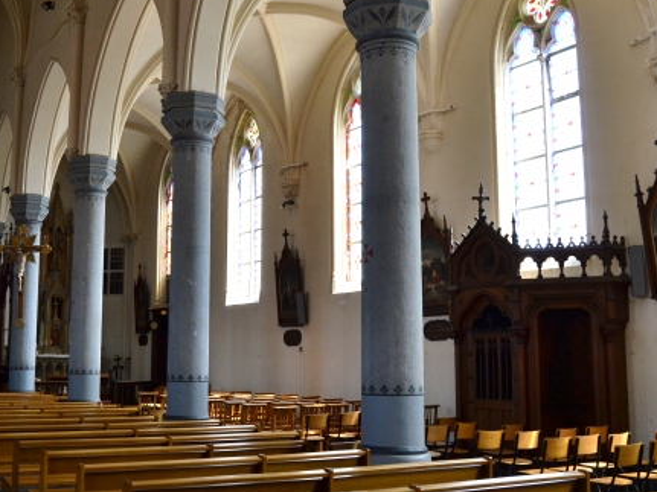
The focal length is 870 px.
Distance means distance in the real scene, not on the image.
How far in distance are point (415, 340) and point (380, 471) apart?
93.0 inches

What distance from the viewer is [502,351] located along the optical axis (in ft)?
46.5

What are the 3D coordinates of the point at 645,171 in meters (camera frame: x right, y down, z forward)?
(4.60, -1.10, 13.16)

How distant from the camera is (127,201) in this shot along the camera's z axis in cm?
2943

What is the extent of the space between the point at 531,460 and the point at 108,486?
6.58 metres

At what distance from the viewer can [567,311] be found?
13.9 metres

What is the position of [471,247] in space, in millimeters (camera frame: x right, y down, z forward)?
(2343, 19, 14652)

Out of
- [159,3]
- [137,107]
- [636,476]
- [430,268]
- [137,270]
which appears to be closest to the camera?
[636,476]

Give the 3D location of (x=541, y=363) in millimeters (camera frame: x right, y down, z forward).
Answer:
(3198, 1762, 13583)

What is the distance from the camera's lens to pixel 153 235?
93.8 ft

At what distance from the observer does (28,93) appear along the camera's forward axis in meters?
20.2

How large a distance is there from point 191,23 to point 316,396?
9.18m

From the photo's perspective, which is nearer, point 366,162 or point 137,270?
point 366,162

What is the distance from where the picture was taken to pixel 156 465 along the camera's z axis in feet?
18.7

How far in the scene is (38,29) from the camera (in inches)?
779

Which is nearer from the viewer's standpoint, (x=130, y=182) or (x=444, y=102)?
(x=444, y=102)

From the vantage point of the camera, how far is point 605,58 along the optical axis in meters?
14.0

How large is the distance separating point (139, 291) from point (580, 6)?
60.1 ft

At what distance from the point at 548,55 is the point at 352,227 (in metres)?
6.21

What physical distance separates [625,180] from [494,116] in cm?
319

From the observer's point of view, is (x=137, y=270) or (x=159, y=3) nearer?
(x=159, y=3)

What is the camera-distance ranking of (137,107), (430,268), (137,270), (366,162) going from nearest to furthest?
(366,162) < (430,268) < (137,107) < (137,270)

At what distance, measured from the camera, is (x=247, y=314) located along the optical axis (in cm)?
2284
